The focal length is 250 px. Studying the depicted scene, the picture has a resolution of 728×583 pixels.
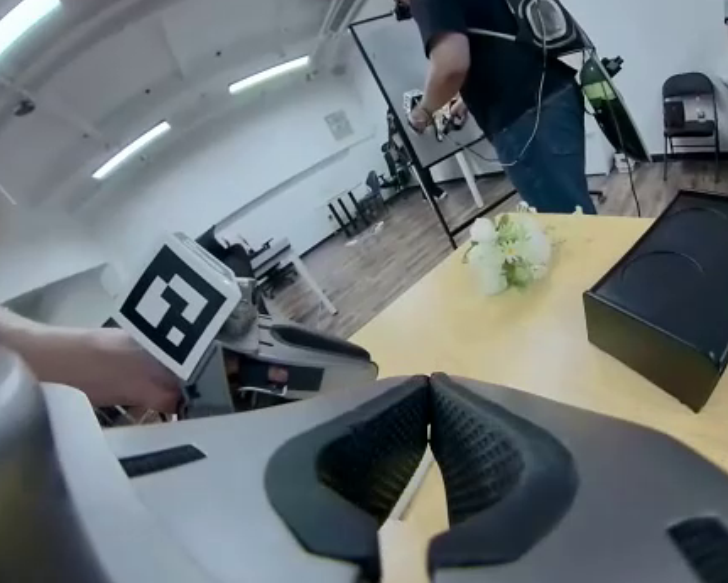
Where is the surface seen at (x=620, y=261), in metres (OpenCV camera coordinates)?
(0.278, -0.024, 0.193)

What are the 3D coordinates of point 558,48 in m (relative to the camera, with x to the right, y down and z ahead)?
(0.555, -0.745, 0.424)

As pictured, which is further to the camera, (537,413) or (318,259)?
(318,259)

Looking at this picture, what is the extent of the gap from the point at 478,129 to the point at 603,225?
4.586 feet

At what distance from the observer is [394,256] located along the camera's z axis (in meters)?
3.077

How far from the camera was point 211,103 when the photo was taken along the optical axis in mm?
3877

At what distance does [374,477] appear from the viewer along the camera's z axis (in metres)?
0.082

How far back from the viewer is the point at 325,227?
5.437 m

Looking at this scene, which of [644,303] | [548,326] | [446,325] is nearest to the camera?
[644,303]

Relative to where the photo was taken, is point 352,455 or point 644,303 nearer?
point 352,455

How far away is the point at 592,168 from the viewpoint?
176.9cm

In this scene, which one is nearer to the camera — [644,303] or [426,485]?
[644,303]

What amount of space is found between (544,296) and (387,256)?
2.901 meters

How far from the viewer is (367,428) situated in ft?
0.251

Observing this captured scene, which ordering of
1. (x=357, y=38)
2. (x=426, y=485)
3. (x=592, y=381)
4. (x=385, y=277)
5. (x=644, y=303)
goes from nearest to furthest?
(x=644, y=303), (x=592, y=381), (x=426, y=485), (x=357, y=38), (x=385, y=277)

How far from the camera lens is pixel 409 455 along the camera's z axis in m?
0.097

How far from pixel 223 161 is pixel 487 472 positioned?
19.266ft

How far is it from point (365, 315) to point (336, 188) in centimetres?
376.0

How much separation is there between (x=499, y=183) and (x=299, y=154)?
12.909ft

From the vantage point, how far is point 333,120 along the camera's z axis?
4817 millimetres

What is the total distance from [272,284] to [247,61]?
12.396 feet

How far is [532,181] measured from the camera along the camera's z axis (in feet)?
2.387

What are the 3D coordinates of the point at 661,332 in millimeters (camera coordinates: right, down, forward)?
(229, 45, 121)
